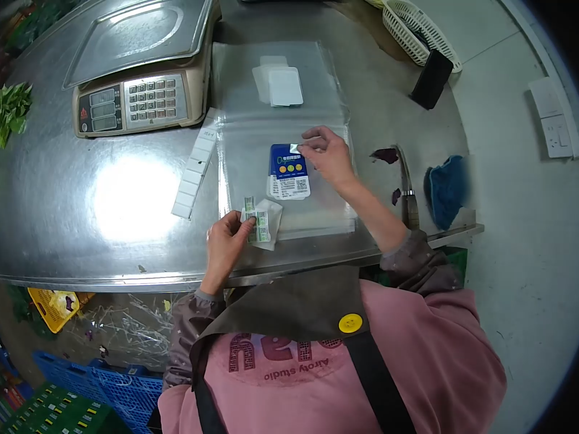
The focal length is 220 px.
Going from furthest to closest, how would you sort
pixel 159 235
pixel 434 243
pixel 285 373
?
pixel 434 243 > pixel 159 235 > pixel 285 373

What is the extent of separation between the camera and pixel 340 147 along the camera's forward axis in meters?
0.33

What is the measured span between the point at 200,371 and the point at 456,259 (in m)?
0.77

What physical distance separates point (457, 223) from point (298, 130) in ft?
1.64

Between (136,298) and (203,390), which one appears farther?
(136,298)

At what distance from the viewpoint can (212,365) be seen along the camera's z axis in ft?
0.64

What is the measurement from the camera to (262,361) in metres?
0.18

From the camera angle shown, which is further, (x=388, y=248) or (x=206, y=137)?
(x=206, y=137)

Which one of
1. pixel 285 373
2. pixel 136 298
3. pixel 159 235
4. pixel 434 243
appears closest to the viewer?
pixel 285 373

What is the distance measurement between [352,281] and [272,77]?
0.42 metres

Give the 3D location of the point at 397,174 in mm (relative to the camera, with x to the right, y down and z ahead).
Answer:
(251, -96, 461)

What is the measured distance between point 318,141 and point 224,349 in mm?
342

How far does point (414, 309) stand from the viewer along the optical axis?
20.4cm

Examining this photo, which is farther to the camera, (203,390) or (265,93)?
(265,93)

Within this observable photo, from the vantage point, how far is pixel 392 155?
448 mm

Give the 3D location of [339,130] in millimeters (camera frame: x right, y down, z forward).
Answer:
(105, -174, 420)

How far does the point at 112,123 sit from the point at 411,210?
67.2 cm

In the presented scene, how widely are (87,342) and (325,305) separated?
2.05 meters

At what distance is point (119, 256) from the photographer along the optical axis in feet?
1.22

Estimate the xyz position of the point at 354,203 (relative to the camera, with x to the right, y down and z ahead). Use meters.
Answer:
(0.103, -0.022, 0.338)

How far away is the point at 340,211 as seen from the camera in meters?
0.44

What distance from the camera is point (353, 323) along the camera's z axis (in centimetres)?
19.4

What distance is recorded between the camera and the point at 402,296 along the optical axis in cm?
22.6
